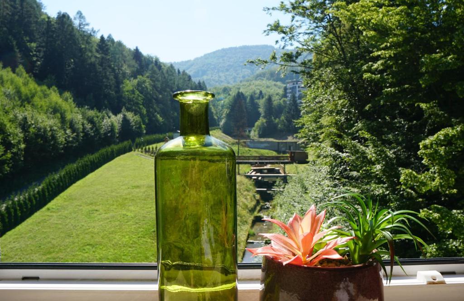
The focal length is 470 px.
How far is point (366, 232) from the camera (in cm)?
53.1
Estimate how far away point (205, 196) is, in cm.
56.3
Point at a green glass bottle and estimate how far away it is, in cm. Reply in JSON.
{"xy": [195, 209], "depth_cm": 56.3}
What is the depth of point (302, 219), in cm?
54.7
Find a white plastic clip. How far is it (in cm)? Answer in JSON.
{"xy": [430, 277], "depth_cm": 68.1}
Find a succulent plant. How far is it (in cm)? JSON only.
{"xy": [374, 228], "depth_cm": 53.1}
